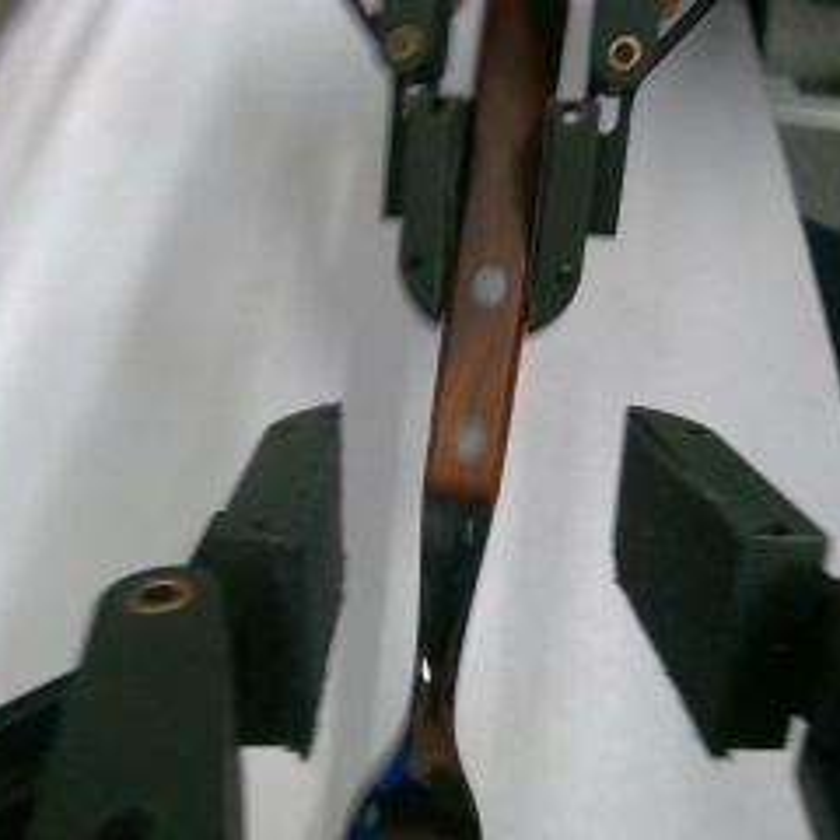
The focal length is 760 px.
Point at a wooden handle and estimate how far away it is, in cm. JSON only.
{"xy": [484, 309], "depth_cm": 11.6}
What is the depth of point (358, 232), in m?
0.223
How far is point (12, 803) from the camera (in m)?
0.063
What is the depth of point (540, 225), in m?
0.111
